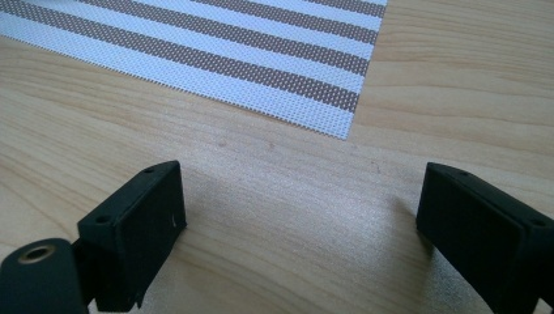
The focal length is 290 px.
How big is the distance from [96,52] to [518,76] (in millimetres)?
207

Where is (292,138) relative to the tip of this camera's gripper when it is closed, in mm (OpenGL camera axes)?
(-2, 14, -6)

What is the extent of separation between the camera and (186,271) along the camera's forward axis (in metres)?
0.094

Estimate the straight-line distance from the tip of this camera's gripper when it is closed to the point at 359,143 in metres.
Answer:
0.029

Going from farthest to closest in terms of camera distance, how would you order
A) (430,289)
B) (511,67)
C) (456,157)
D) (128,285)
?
(511,67) → (456,157) → (430,289) → (128,285)

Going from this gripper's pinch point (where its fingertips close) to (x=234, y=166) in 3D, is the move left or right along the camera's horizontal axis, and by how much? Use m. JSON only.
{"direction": "left", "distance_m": 0.025}

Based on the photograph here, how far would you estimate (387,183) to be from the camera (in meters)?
0.109

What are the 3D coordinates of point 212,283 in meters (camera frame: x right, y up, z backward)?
(-0.021, -0.041, -0.092)

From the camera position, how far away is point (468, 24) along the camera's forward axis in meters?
0.154

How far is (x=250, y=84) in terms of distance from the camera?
131 millimetres

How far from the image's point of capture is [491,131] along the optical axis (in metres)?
0.121

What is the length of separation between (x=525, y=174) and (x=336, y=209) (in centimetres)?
7.8

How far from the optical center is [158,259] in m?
0.073

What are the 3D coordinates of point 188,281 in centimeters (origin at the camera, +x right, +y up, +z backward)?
(-2.9, -4.1, -9.2)

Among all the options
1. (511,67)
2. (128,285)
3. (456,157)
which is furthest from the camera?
(511,67)

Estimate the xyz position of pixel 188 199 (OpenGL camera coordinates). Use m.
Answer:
(-0.033, -0.016, -0.106)

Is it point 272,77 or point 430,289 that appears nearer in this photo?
point 430,289

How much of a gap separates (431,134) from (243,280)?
0.313 ft

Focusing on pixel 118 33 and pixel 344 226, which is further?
pixel 118 33

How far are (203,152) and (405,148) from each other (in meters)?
0.083

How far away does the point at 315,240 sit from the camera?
0.099 m

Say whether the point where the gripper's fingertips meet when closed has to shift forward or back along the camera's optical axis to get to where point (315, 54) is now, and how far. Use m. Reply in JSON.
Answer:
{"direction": "forward", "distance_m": 0.029}

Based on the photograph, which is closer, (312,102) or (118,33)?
(312,102)

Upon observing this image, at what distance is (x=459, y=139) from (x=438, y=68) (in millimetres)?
40

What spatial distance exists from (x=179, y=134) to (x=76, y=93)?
0.056 m

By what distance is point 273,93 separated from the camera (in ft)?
0.423

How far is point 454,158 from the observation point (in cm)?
11.4
